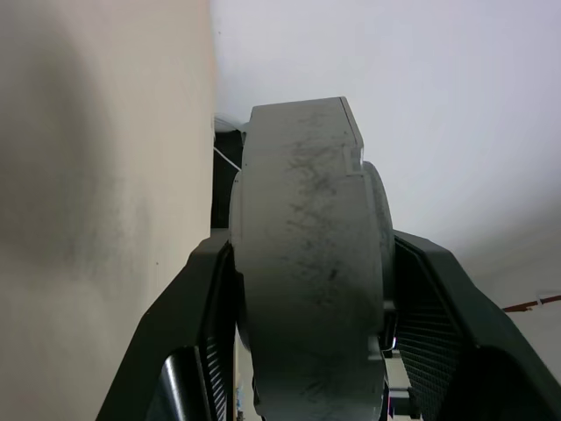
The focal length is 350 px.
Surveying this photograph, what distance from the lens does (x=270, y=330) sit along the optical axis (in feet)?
0.24

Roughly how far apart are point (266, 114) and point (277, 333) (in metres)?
0.07

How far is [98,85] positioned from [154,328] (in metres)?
0.18

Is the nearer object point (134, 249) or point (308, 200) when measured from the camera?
point (308, 200)

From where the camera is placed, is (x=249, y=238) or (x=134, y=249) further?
(x=134, y=249)

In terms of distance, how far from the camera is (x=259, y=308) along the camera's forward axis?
0.07 m

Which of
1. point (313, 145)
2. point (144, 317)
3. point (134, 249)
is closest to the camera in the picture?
point (144, 317)

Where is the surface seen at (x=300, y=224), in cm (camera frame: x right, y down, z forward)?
(0.5, 0.3, 7.5)

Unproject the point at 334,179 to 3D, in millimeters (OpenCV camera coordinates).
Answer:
(13, -7, 80)

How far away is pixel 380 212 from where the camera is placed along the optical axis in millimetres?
78

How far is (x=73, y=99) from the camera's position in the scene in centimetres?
16.3

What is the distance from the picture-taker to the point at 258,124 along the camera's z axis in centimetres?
10.1

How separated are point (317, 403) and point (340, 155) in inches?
2.29

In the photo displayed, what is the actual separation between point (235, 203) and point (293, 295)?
0.03 meters

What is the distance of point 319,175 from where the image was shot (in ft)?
0.27

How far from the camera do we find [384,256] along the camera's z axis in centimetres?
7.6

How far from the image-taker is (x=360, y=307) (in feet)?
0.23

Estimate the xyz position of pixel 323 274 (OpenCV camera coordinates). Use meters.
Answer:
(0.009, 0.013, 0.072)

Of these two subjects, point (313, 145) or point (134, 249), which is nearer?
point (313, 145)

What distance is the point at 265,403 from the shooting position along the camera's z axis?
0.256 feet

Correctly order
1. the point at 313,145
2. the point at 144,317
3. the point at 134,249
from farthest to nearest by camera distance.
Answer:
the point at 134,249
the point at 313,145
the point at 144,317

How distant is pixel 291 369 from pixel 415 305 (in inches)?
1.20
